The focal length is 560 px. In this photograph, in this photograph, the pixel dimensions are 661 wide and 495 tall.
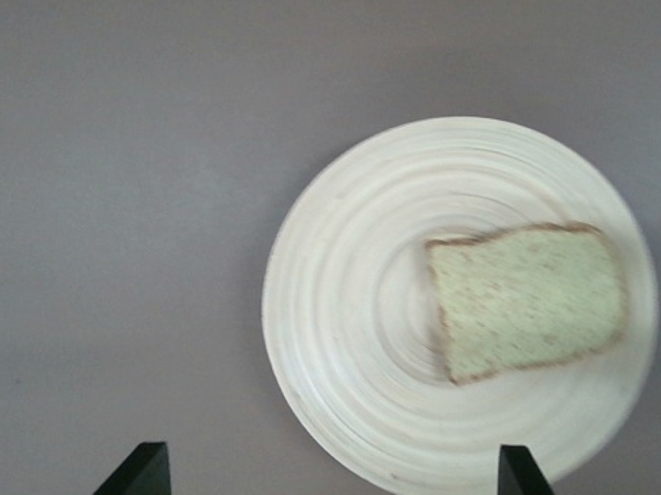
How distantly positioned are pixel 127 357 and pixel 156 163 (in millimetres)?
171

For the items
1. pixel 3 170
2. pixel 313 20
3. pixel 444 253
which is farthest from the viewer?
pixel 3 170

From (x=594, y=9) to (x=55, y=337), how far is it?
1.750 feet

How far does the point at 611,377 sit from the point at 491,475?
0.12 meters

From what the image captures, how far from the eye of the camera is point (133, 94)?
0.49m

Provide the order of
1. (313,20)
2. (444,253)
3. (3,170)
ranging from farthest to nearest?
(3,170) > (313,20) > (444,253)

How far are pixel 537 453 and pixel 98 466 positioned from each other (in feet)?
1.25

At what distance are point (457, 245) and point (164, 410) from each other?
29.2 centimetres

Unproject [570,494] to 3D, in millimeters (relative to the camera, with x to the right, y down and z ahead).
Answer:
(210, 215, 464)

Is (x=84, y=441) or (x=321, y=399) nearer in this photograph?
(x=321, y=399)

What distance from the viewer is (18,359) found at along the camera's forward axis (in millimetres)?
508

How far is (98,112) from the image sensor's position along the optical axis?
1.607ft

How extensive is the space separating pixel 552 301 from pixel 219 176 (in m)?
0.29

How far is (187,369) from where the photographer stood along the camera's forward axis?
49.3 centimetres

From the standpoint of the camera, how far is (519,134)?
411 millimetres

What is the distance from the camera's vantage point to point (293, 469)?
1.602 feet

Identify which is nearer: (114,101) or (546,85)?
(546,85)

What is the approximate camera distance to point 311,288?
17.77 inches

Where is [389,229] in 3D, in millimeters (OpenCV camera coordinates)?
(48, -14, 450)

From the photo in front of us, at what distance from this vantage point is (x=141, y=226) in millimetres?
491

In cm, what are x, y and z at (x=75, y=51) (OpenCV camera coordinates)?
(-21.4, -16.6, 49.0)

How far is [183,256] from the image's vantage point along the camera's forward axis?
489mm

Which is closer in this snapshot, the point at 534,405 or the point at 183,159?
the point at 534,405
